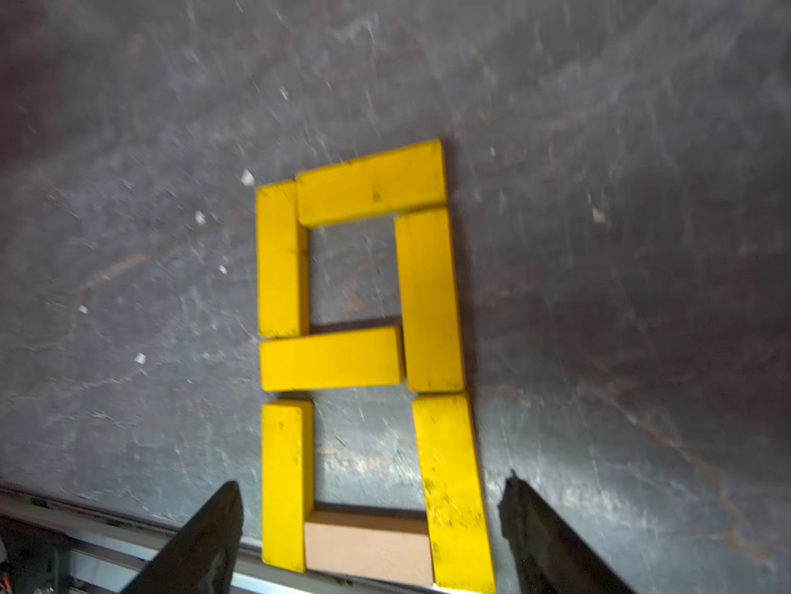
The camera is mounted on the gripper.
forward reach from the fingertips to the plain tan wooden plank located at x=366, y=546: 6cm
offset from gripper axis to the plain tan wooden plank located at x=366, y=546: left: 0cm, down: 11cm
